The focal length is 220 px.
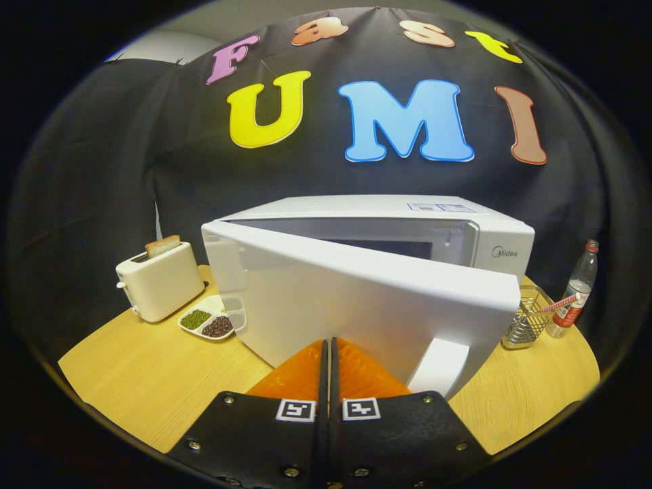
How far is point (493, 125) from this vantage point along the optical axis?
14.89 inches

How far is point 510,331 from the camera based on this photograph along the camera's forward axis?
0.242m

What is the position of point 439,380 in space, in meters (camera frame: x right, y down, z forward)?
(0.053, 0.072, 0.075)

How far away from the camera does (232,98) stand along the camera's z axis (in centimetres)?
56.8

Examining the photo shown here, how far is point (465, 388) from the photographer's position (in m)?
0.186

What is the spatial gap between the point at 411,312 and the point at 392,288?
17 millimetres

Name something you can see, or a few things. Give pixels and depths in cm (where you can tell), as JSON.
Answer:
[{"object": "cream toaster", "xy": [160, 282], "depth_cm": 40.0}, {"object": "white microwave", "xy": [488, 237], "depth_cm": 16.1}, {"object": "divided white dish", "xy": [214, 319], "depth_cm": 41.0}, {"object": "handle", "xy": [440, 367], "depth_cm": 8.0}, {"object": "bread slice", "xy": [161, 245], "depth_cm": 42.5}, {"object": "wire rack", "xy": [522, 325]}]

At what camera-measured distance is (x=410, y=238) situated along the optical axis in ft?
0.641

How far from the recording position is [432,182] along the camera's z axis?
0.504 m

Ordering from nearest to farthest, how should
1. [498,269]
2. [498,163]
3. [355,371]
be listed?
[355,371] → [498,269] → [498,163]

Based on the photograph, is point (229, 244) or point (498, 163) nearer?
point (229, 244)

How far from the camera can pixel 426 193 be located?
0.517 metres

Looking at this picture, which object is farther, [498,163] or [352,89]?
[352,89]

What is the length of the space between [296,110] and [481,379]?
2.660 ft

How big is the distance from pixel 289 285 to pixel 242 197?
0.605 m

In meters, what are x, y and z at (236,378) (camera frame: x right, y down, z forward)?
(-0.136, 0.227, 0.254)

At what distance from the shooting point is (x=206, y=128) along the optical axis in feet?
2.018

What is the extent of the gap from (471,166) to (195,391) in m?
0.781
